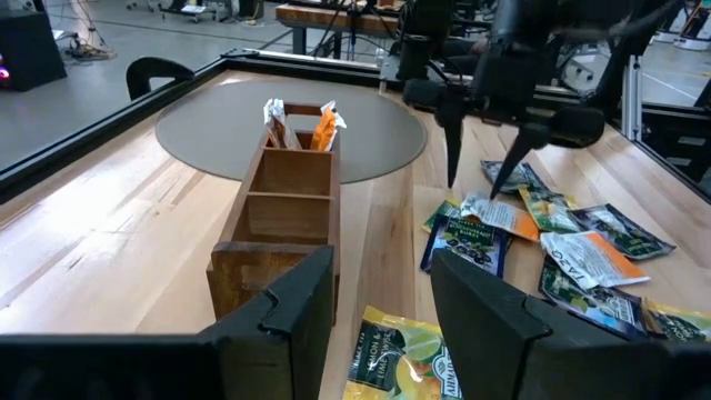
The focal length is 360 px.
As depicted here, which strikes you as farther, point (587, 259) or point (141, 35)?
point (141, 35)

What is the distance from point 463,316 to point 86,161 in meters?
0.464

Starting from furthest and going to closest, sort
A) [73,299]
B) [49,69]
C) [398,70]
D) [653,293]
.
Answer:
[49,69], [398,70], [653,293], [73,299]

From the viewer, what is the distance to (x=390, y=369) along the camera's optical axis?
23.0 centimetres

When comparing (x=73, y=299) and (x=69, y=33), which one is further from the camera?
(x=69, y=33)

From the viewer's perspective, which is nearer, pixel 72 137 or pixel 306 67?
pixel 72 137

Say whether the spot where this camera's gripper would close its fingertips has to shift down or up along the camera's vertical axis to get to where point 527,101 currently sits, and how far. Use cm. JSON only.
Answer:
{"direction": "up", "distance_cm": 10.8}

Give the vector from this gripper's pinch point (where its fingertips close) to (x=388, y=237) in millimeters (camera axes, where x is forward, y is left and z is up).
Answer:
(232, -18, -13)

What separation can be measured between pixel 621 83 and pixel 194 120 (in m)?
0.708

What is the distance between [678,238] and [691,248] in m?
0.016

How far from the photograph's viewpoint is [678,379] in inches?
1.42

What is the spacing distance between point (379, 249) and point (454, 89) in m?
0.184

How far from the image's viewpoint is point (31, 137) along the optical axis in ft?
6.568

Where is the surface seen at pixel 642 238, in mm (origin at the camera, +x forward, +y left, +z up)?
(366, -292, -36)

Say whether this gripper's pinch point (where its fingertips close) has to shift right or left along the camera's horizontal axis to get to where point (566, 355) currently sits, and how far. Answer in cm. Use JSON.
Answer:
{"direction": "right", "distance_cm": 1.9}

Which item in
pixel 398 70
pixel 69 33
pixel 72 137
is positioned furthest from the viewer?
pixel 69 33

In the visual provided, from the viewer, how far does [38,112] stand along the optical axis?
7.370ft

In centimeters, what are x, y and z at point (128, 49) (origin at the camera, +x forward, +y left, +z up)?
(307.8, 199.2, 132.9)

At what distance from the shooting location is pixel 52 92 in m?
2.514

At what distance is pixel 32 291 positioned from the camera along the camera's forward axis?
0.839ft

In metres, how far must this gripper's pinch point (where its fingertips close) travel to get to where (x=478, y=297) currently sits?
0.038

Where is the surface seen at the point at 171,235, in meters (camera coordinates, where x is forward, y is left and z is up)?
(0.318, 0.166, -0.028)

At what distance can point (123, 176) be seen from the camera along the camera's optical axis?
0.385 meters

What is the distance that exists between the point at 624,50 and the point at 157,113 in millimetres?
760

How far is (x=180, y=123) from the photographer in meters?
0.497

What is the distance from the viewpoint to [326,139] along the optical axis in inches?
15.16

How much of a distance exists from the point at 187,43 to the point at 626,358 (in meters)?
3.981
